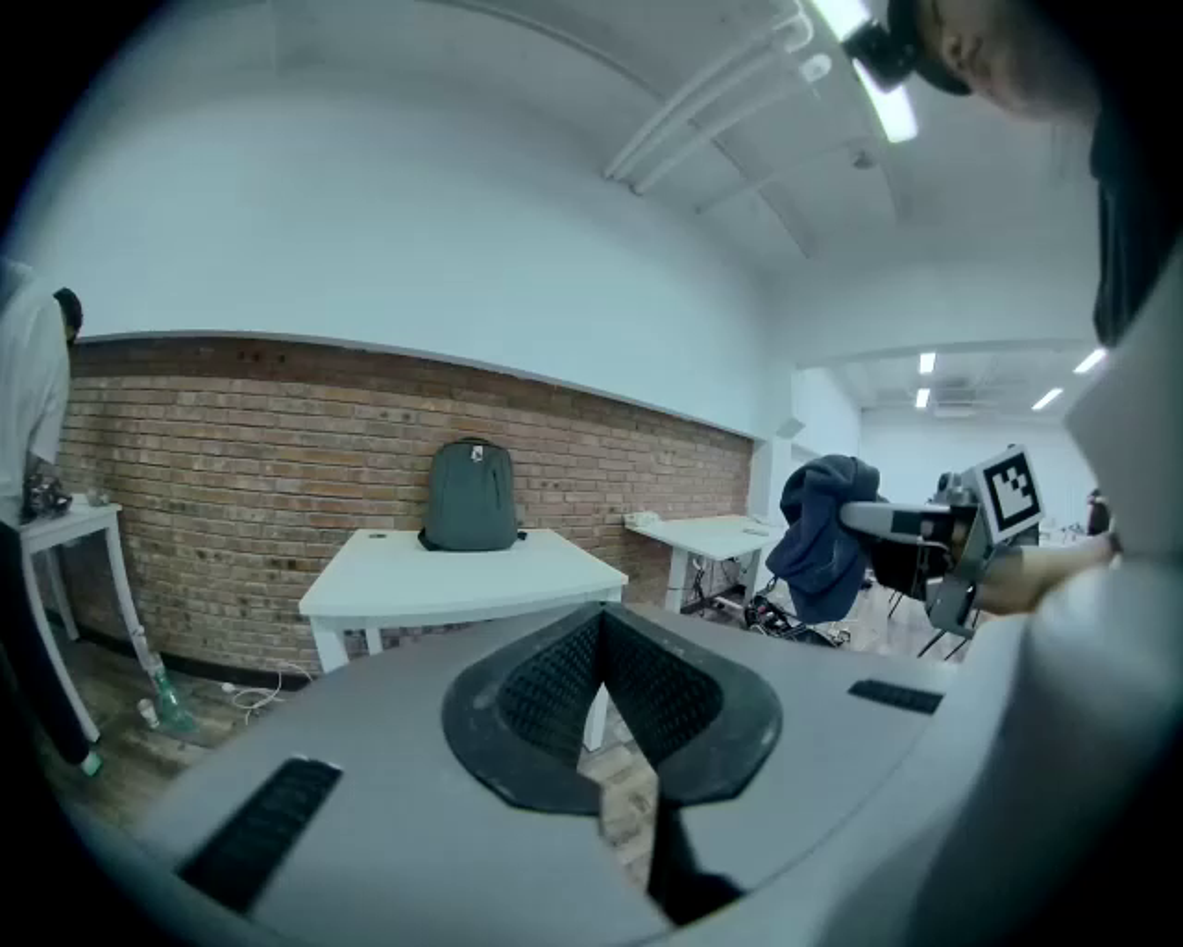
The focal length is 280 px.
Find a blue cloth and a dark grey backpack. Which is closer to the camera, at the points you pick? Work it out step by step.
Blue cloth: at (819, 557), depth ≈ 22.3 cm
Dark grey backpack: at (470, 489), depth ≈ 88.7 cm
Comparison: 22.3 < 88.7
Closer to the camera: blue cloth
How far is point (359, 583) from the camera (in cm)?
50.4
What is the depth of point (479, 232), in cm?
87.9
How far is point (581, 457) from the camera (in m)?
1.37
